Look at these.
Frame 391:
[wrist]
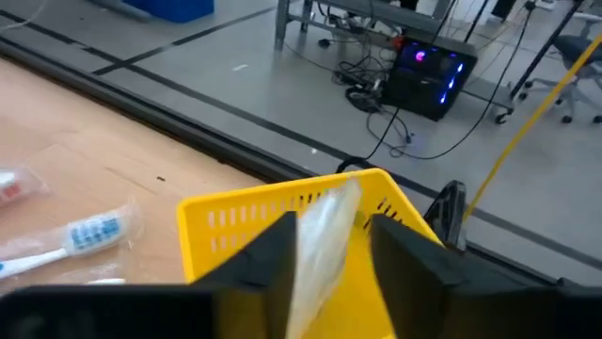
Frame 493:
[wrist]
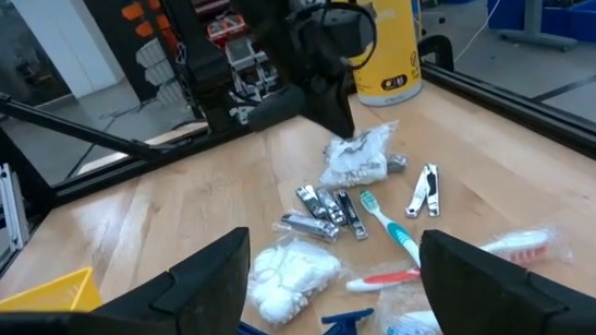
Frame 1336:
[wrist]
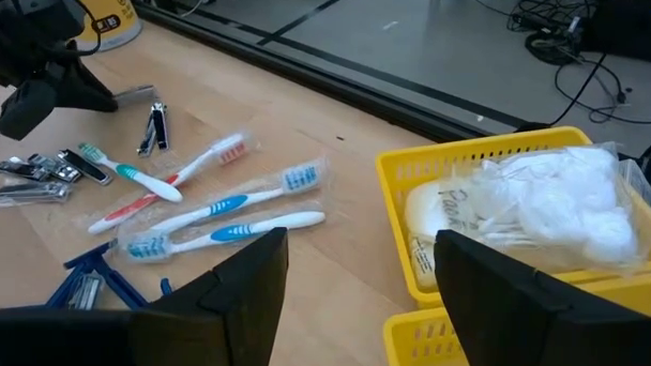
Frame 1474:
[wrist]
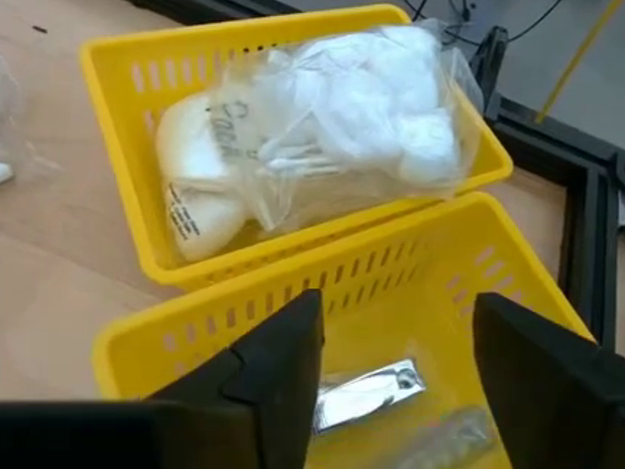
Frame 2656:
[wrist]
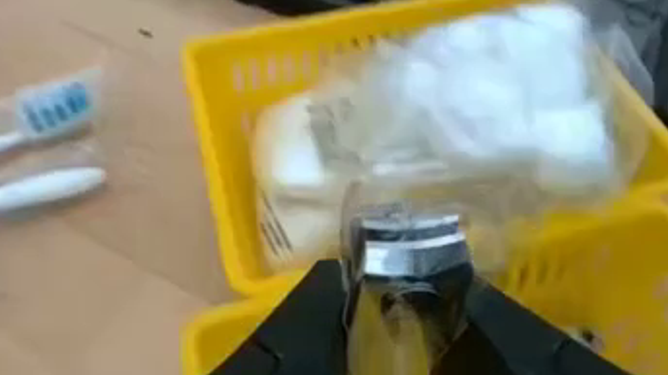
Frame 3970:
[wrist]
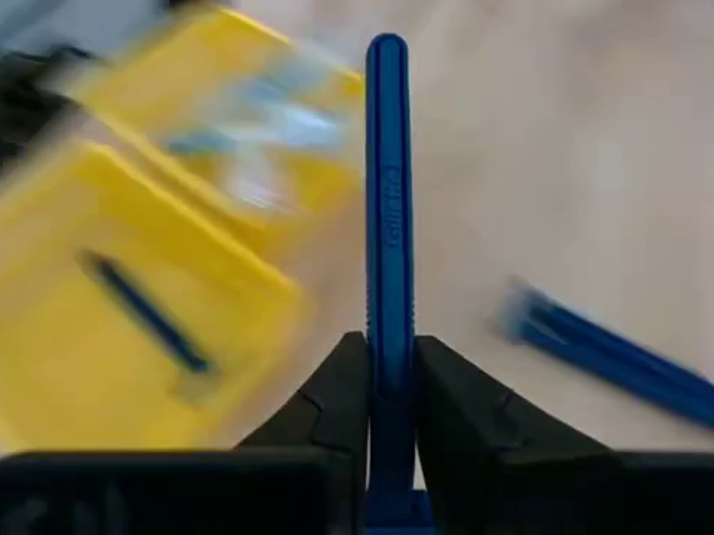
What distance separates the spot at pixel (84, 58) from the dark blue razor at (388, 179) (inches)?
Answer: About 14.8in.
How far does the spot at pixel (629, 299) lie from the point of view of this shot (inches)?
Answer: About 10.1in.
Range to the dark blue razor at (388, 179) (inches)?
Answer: About 3.8in.
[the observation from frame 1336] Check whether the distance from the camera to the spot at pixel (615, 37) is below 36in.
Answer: No.
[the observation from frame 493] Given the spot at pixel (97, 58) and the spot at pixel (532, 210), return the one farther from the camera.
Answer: The spot at pixel (97, 58).
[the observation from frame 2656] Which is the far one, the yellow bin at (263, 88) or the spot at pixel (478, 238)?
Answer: The yellow bin at (263, 88).
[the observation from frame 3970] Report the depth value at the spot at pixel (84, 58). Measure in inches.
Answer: About 14.3in.
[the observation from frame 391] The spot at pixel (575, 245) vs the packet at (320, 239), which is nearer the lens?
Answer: The packet at (320, 239).
